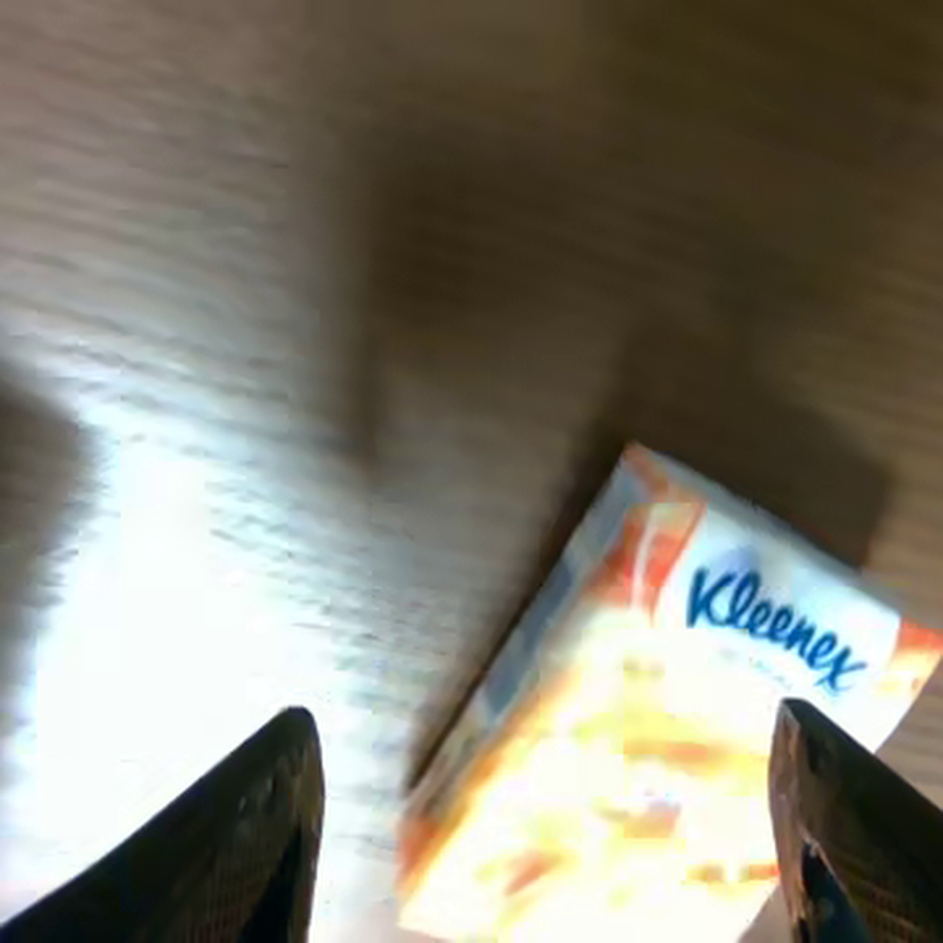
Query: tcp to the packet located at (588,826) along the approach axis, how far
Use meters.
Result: roughly 0.024 m
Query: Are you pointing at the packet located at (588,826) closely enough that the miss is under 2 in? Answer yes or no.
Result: yes
